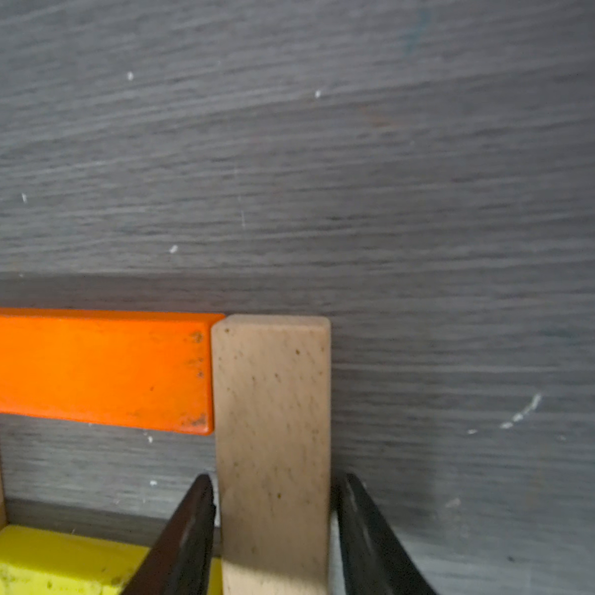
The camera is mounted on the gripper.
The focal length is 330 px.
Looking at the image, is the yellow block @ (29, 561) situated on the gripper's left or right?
Left
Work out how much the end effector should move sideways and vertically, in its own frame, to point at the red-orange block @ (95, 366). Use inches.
Left by 2.1 inches and up by 1.2 inches
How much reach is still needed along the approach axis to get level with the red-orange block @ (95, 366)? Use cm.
Around 1.1 centimetres
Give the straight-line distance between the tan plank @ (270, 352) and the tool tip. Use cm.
Around 4.2 centimetres
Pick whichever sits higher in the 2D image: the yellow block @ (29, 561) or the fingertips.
The fingertips
